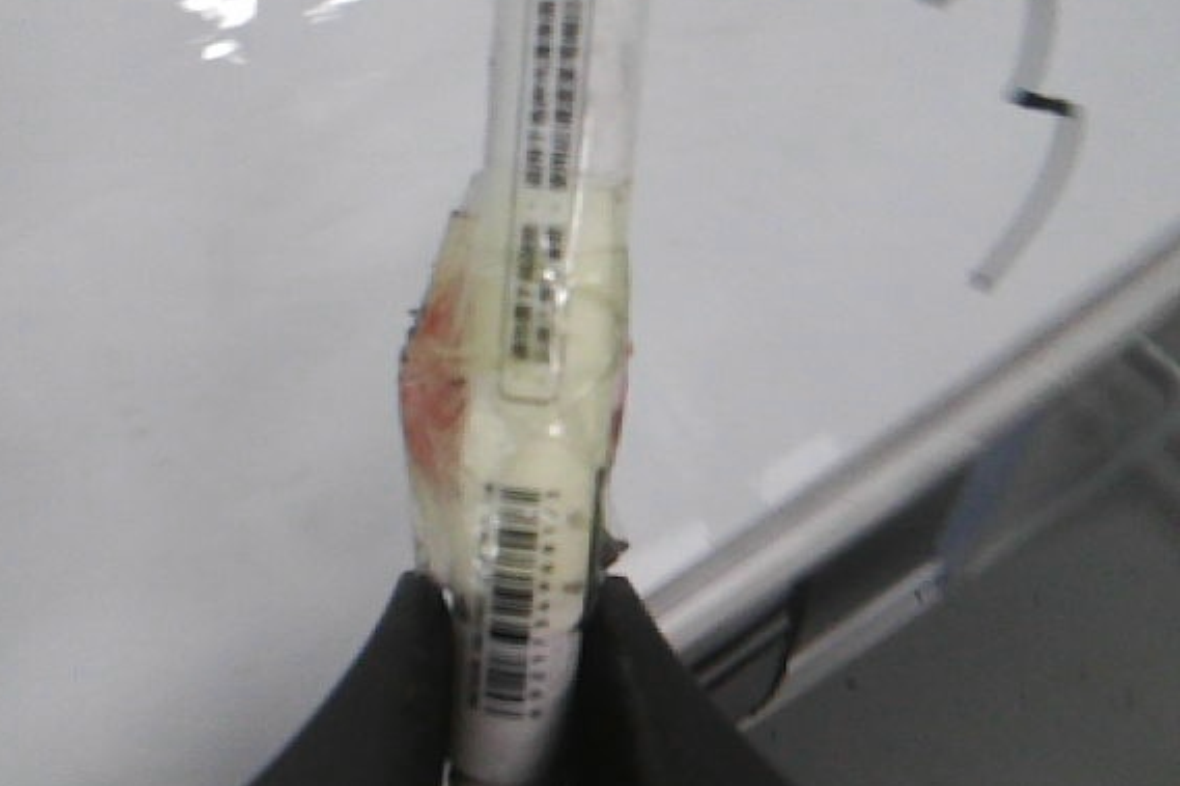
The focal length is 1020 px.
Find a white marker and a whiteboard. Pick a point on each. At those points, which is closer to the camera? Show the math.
White marker: pixel (548, 316), depth ≈ 9.7 cm
Whiteboard: pixel (102, 316), depth ≈ 19.8 cm
Depths: 9.7 < 19.8
Closer: white marker
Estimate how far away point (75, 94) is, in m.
0.186
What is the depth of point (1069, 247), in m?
0.280
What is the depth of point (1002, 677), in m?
1.018
